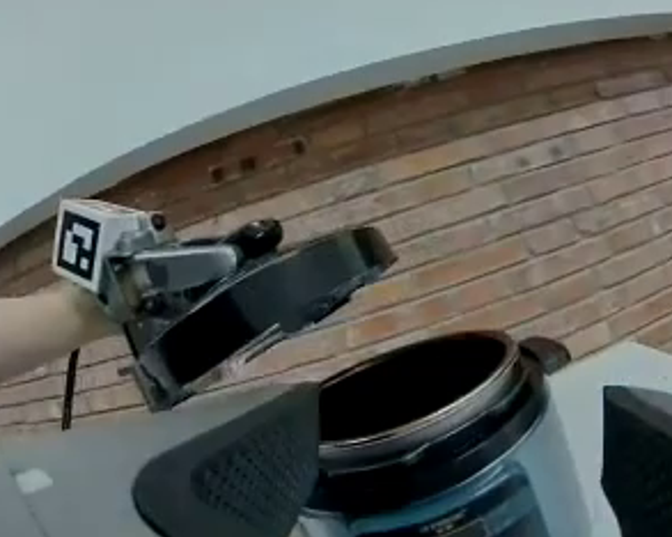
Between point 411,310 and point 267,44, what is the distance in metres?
0.592

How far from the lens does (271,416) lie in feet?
0.257

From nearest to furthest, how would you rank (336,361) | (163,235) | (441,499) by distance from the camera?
(441,499), (163,235), (336,361)

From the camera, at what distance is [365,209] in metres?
0.699

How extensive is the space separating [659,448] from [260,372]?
759 mm

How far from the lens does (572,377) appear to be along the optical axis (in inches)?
21.82

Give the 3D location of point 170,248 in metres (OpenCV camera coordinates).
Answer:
(-0.141, -0.014, 0.302)

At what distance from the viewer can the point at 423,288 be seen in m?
0.672

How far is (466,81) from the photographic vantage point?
0.647 m

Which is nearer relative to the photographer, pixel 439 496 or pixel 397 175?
pixel 439 496

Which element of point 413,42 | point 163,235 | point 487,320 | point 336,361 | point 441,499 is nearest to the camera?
point 441,499

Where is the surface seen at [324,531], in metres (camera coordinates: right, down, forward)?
(-0.017, 0.171, 0.210)

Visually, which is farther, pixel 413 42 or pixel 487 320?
pixel 487 320

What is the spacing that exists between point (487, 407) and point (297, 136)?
2.224 ft

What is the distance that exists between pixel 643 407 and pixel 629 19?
2.857ft

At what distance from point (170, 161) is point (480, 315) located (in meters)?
0.774

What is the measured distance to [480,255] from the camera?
25.38 inches

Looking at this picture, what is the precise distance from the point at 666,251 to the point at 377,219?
66.1 centimetres

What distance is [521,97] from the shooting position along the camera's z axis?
618 mm

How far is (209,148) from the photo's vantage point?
2.574 ft

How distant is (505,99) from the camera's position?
627 millimetres

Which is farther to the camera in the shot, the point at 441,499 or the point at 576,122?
the point at 576,122

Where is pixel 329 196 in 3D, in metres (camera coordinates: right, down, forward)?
(-0.017, -0.147, 0.718)
